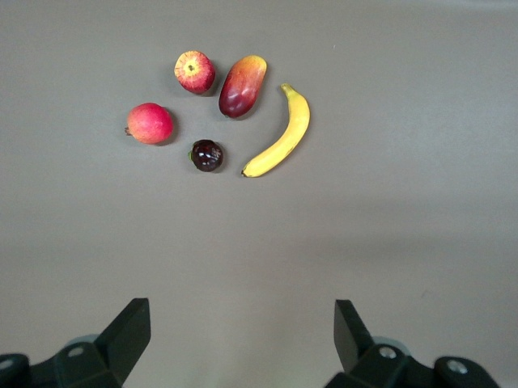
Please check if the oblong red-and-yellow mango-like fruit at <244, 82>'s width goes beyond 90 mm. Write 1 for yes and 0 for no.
0
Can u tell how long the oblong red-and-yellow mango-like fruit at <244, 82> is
118 mm.
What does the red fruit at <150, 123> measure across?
79 mm.
